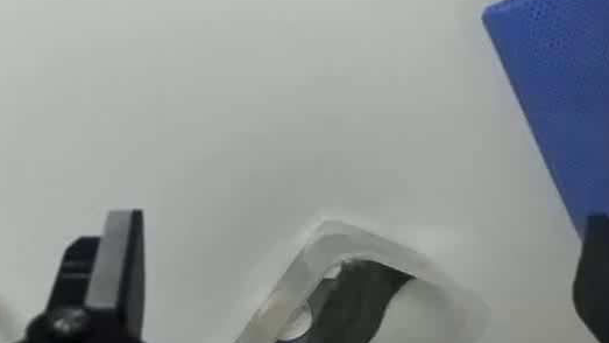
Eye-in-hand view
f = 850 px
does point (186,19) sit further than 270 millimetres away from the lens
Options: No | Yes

Yes

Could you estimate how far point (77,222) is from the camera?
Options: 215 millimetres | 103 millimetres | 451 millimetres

451 millimetres

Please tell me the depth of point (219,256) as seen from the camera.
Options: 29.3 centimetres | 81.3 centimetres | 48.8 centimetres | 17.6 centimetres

48.8 centimetres

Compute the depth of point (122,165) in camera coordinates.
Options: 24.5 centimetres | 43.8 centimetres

43.8 centimetres

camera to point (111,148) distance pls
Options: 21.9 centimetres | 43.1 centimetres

43.1 centimetres

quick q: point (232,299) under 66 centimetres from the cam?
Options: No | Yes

Yes

